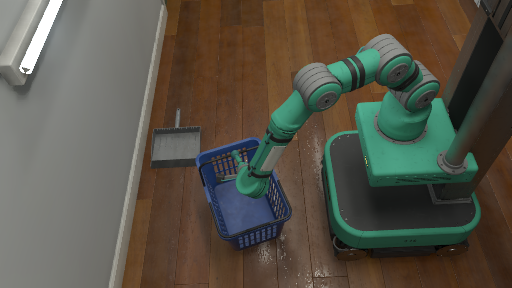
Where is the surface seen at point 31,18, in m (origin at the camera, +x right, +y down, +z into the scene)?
(-0.600, -0.335, 1.124)

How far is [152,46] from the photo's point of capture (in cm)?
245.2

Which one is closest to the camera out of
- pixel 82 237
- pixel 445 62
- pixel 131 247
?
pixel 82 237

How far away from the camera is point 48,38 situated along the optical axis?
4.192ft

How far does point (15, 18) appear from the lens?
1.113 m

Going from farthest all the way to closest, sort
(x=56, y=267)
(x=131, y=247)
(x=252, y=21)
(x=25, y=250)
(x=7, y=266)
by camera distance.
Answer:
(x=252, y=21), (x=131, y=247), (x=56, y=267), (x=25, y=250), (x=7, y=266)

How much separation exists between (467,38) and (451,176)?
1.375 feet

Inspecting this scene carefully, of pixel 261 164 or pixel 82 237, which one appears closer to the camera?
pixel 261 164

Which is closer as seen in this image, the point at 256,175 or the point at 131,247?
the point at 256,175

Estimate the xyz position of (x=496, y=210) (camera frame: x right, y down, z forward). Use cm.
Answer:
(104.4, 28.9, 182.6)

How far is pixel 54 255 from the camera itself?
1243mm

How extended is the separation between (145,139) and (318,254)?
104.5 cm

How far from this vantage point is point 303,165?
79.86 inches

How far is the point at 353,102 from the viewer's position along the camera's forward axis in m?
2.253

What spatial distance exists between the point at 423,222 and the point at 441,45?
1.372m

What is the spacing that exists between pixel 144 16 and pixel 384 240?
5.592ft

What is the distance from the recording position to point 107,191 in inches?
65.64

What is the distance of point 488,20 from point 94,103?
1.330 metres

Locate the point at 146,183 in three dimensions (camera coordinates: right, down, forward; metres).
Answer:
(-0.526, 0.190, 2.022)

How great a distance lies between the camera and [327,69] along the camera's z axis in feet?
3.491

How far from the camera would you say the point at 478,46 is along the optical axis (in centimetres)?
119.5

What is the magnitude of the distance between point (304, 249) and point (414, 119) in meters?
0.768

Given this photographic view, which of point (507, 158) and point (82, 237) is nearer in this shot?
point (82, 237)
